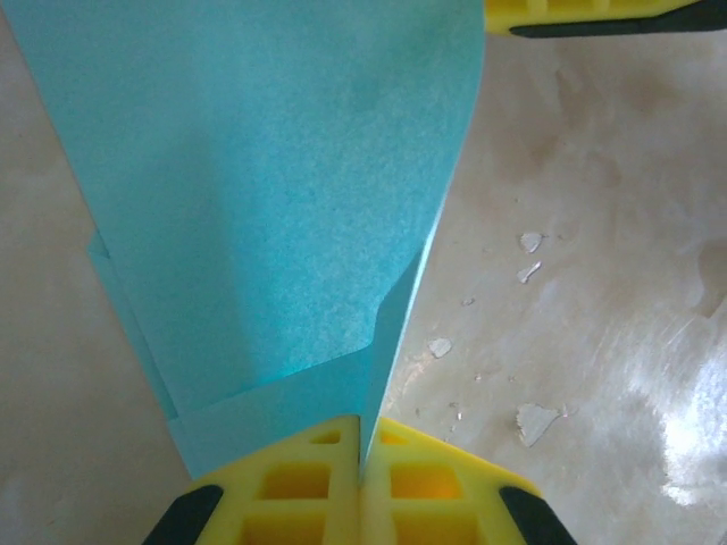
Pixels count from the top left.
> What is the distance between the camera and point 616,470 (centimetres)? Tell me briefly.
In camera coordinates, point 616,470 has a depth of 15.3 centimetres.
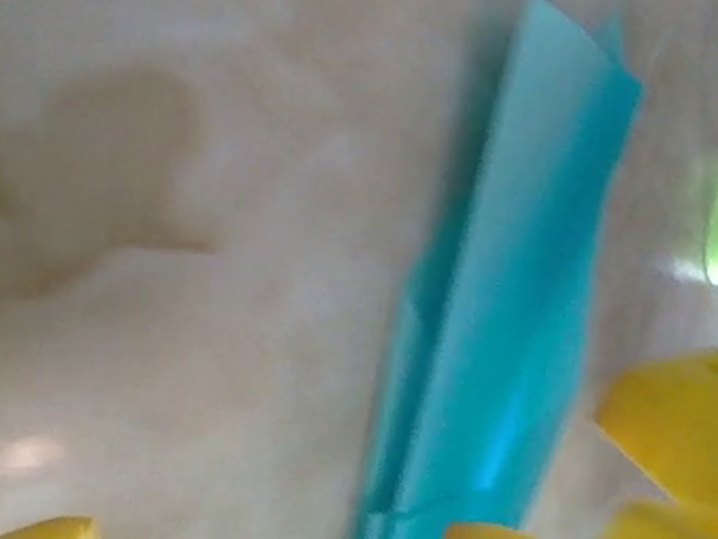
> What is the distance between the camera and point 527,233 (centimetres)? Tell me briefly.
In camera coordinates, point 527,233 has a depth of 18.9 centimetres.
